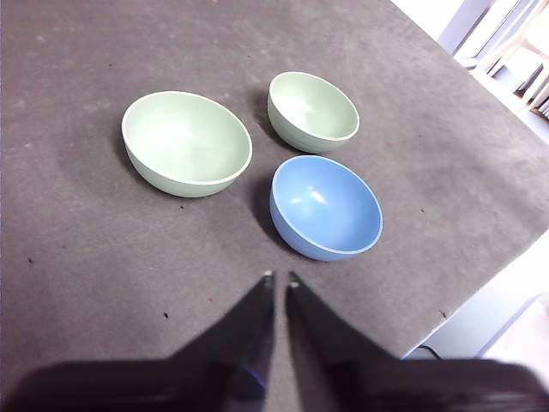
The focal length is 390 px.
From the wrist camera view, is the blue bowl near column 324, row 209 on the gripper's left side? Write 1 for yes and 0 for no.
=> 0
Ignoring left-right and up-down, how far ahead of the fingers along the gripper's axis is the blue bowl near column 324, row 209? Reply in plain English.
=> Only counting the approach direction, the blue bowl near column 324, row 209 is forward of the fingertip plane by 14 inches.
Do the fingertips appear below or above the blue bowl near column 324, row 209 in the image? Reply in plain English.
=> The fingertips appear below the blue bowl near column 324, row 209 in the image.
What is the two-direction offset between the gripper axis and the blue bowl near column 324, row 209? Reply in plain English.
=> To line the gripper up with the blue bowl near column 324, row 209 in its own frame, it should move 2 inches right and 4 inches down.
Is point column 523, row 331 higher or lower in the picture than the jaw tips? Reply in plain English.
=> In the picture, point column 523, row 331 appears lower than the jaw tips.
